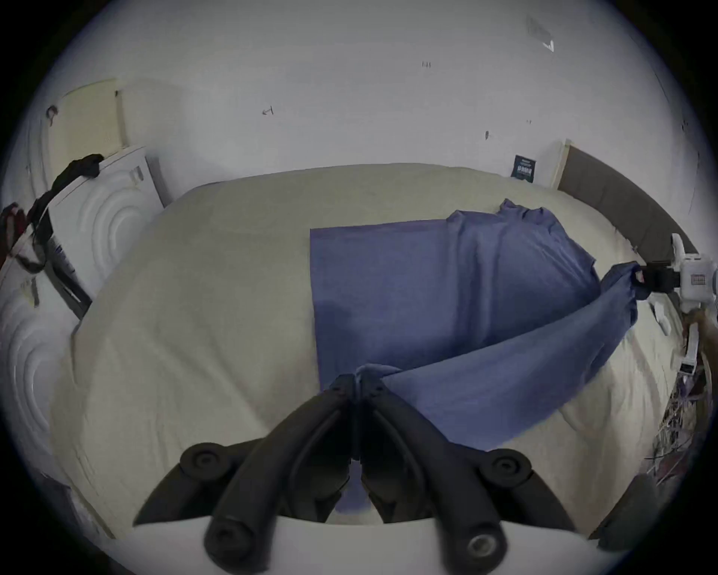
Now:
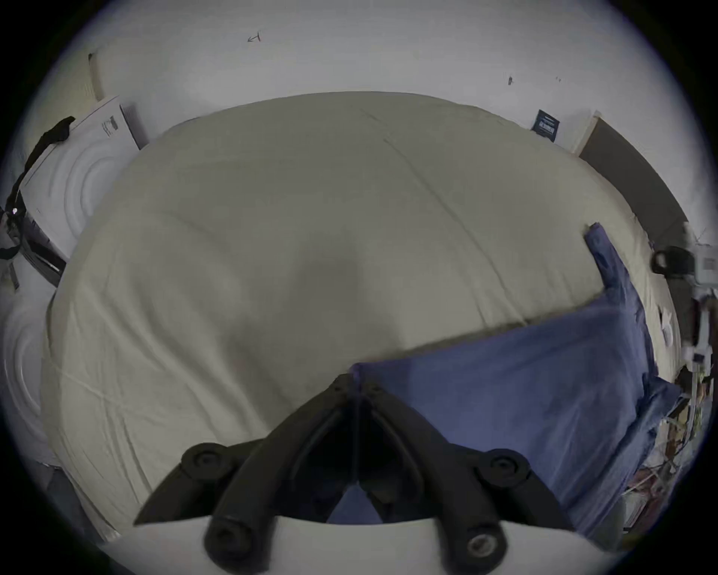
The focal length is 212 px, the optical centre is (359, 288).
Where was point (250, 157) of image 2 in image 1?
[285, 232]
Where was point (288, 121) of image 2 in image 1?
[308, 198]
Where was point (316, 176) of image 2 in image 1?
[344, 252]
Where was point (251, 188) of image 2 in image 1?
[294, 260]
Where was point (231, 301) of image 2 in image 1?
[296, 345]
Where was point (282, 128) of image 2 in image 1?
[305, 205]
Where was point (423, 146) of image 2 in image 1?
[420, 218]
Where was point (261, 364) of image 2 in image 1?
[325, 386]
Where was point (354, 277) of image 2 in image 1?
[384, 325]
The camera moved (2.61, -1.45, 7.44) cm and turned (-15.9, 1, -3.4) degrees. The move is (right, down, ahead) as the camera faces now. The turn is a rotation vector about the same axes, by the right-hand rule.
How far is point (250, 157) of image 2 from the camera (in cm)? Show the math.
Same point in image 1: (285, 232)
Lens distortion: too large to triangulate
Depth by eye ≈ 24.3 cm
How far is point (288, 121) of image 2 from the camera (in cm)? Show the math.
Same point in image 1: (308, 198)
Lens distortion: too large to triangulate
Depth by eye ≈ 32.1 cm
